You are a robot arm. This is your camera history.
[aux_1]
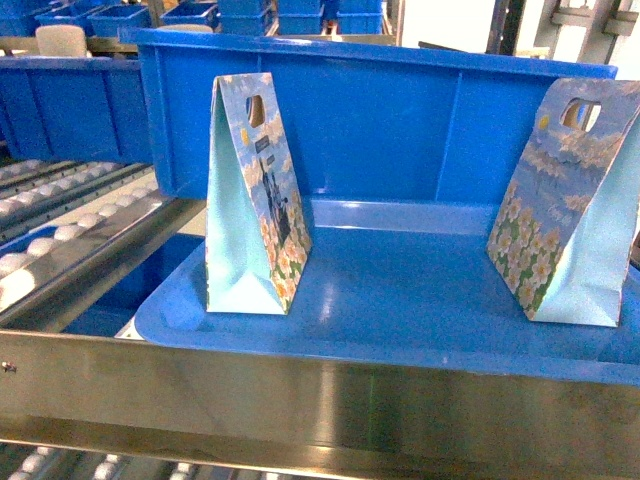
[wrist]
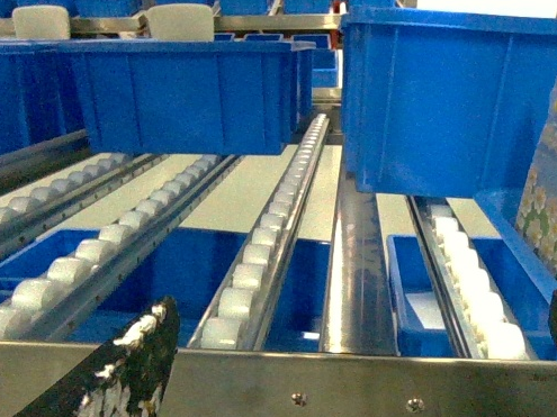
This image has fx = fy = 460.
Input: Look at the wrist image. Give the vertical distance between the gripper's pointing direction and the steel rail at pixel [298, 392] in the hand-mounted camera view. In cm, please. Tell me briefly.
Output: 12.2 centimeters down relative to the gripper axis.
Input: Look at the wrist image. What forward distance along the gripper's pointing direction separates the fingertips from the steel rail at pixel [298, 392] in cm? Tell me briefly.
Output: Approximately 7.0 centimeters.
